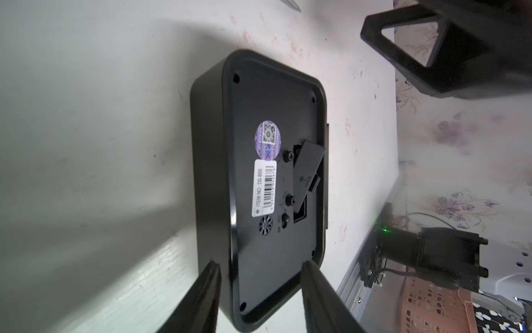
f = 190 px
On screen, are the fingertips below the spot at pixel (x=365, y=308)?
No.
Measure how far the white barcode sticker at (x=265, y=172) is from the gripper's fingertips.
The Euclidean distance from the gripper fingertips to the white barcode sticker at (x=265, y=172) is 4.8 centimetres.
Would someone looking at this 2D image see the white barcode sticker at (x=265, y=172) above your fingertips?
Yes.
